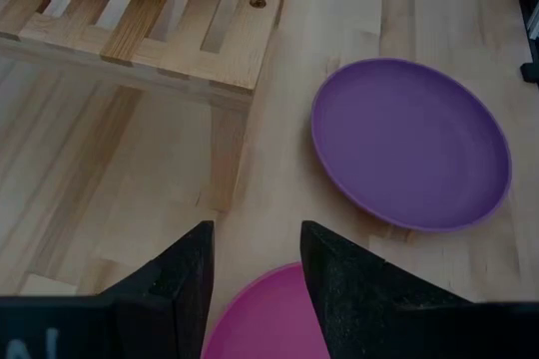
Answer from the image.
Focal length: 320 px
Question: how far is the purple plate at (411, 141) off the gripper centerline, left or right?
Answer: Right: 17.7 cm.

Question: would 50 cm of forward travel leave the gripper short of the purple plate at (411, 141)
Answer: No.

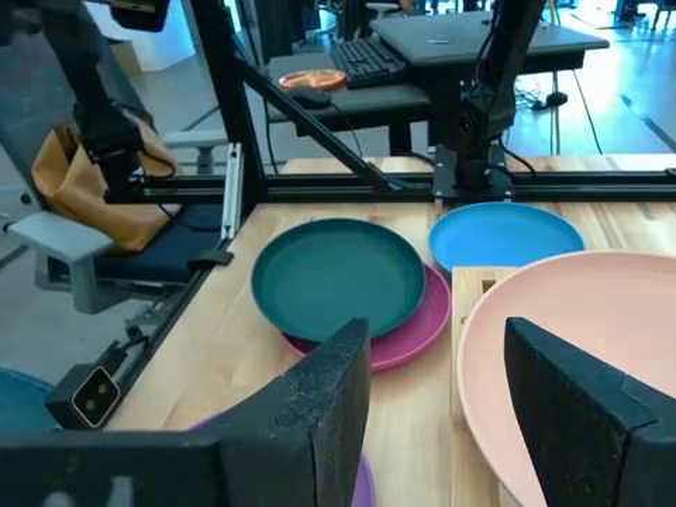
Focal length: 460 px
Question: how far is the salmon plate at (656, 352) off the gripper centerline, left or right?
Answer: Right: 13.5 cm.

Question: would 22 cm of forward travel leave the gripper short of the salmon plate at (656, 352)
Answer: No.

